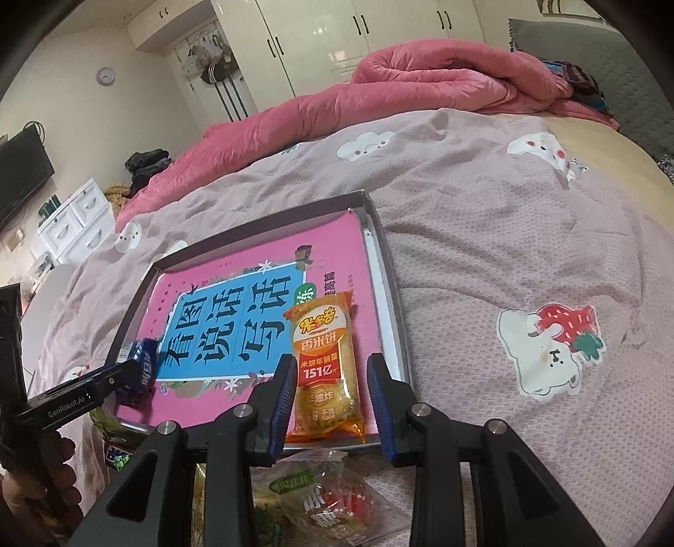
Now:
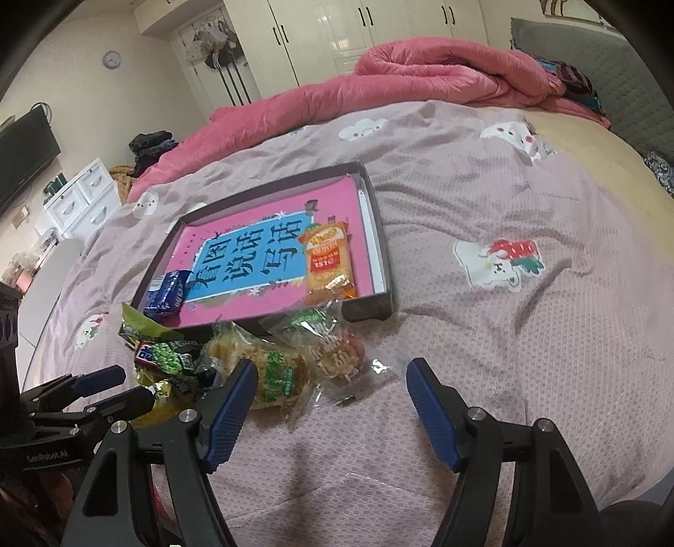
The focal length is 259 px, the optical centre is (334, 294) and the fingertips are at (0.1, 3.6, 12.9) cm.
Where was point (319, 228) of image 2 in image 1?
[312, 301]
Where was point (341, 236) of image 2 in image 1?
[341, 322]
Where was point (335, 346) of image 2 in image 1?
[333, 522]
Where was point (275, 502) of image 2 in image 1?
out of view
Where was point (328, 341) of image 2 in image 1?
[323, 519]
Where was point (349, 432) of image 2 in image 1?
out of view
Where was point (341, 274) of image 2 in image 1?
[341, 398]
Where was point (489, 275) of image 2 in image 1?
[545, 372]
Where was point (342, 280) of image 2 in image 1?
[343, 409]
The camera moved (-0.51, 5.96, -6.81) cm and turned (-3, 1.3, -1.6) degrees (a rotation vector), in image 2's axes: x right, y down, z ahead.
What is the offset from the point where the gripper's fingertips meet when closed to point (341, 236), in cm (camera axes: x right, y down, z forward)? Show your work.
Same point in image 1: (341, 322)
Lens distortion: small
Corrected for the turn = (341, 322) rotated by (3, -1.3, 1.6) degrees = (335, 308)
Parallax in y = 308 - 236 = 72 px
Pixels from centre = 308 - 294 = 14 px
Depth = (focal length * move down - pixels from centre * move ahead) / parallax = (259 * 5.96 - 14 * (-6.81)) / 72 = (1543.64 - (-95.34)) / 72 = 1638.98 / 72 = 22.8 cm
Right of the camera = (x - centre x) * depth / focal length = (341 - 334) * 22.8 / 259 = 0.6 cm
Down from the camera = (y - centre y) * depth / focal length = (236 - 294) * 22.8 / 259 = -5.1 cm
From the fingertips = (right, down, depth) - fingertips = (0.6, -5.1, 22.8) - (0.1, 3.6, 12.9) = (0.5, -8.7, 9.9) cm
Would closing now pinch that exact spot? no
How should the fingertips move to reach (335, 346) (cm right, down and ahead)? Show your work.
Same point in image 1: (333, 522)
Lens distortion: too large to triangulate
Depth ~ 15.0 cm
Right of the camera = (x - centre x) * depth / focal length = (335 - 334) * 15.0 / 259 = 0.1 cm
Down from the camera = (y - centre y) * depth / focal length = (346 - 294) * 15.0 / 259 = 3.0 cm
From the fingertips = (right, down, depth) - fingertips = (0.1, 3.0, 15.0) - (0.1, 3.6, 12.9) = (0.0, -0.6, 2.1) cm
Would closing now pinch that exact spot? no
